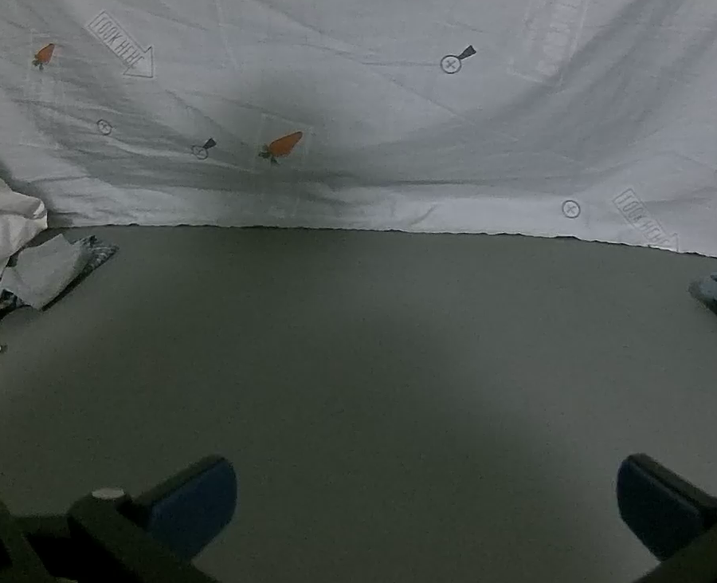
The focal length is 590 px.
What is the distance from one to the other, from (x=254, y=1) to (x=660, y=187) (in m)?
0.603

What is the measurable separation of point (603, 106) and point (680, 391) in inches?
15.59

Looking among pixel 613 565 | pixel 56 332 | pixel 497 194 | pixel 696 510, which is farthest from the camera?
pixel 497 194

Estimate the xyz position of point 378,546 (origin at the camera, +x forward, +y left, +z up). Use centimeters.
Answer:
(36.0, -1.0, -16.6)

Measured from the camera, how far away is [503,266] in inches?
28.12

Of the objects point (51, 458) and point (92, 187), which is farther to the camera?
point (92, 187)

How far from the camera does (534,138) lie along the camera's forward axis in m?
0.727

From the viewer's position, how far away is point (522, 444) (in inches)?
17.21

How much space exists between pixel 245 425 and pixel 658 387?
36.9 centimetres

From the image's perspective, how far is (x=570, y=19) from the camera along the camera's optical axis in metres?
0.641

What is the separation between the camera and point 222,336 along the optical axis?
0.597 metres

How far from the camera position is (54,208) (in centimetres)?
90.3

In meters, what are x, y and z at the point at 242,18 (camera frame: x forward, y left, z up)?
(0.717, 0.162, 0.361)

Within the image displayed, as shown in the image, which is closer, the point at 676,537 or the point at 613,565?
the point at 676,537

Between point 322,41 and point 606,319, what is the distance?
0.490m

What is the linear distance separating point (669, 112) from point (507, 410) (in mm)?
484

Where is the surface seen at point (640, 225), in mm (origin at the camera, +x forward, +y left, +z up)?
(752, -391, 95)

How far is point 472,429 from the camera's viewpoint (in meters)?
0.458

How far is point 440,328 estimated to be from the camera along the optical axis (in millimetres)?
597

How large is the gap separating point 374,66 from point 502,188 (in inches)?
9.36

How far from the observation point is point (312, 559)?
353mm

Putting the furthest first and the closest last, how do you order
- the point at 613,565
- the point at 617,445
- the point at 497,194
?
1. the point at 497,194
2. the point at 617,445
3. the point at 613,565

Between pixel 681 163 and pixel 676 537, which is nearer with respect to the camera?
pixel 676 537
